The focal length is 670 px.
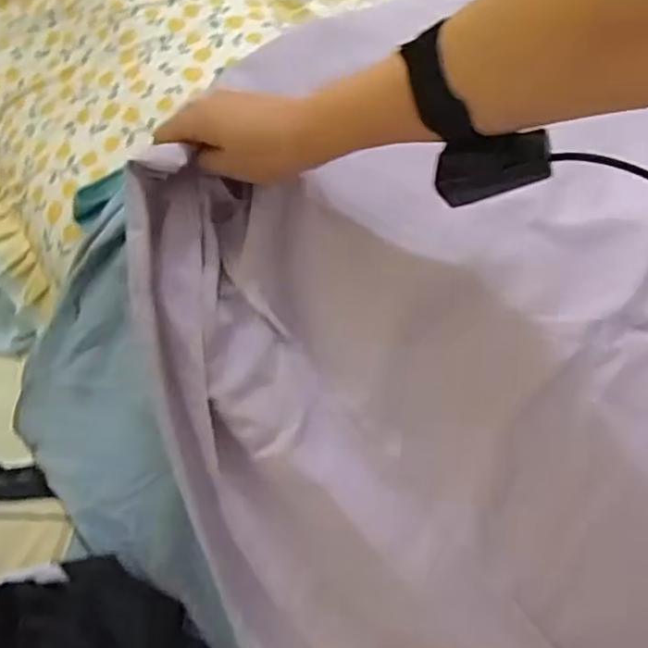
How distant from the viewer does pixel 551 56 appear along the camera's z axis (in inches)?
11.78

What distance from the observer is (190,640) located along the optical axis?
1.797 feet

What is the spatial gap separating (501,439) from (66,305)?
1.290 ft

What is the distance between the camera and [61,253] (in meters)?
0.798

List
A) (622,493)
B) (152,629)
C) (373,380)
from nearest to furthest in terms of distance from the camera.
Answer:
(622,493) < (373,380) < (152,629)

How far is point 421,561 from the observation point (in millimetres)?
417

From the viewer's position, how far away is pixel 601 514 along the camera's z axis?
406mm

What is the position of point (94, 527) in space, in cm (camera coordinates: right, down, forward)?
(-17.6, 15.6, 57.5)

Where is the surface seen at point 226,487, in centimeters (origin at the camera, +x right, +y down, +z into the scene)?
(-6.2, 10.5, 47.2)

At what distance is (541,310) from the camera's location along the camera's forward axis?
442mm

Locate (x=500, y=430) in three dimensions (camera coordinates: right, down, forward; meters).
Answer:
(0.113, 0.067, 0.431)

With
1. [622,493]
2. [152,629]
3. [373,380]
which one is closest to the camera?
[622,493]

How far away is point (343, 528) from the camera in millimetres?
437

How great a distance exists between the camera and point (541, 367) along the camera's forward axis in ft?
1.422

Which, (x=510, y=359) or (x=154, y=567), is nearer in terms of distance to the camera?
(x=510, y=359)

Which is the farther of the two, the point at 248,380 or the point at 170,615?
the point at 170,615

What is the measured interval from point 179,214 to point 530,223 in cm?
24.9

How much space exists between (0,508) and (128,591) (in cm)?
12.9

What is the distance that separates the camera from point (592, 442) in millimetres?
417

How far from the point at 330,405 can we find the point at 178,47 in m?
0.575

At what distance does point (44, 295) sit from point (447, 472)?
1.959ft

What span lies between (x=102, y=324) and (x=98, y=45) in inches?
18.22
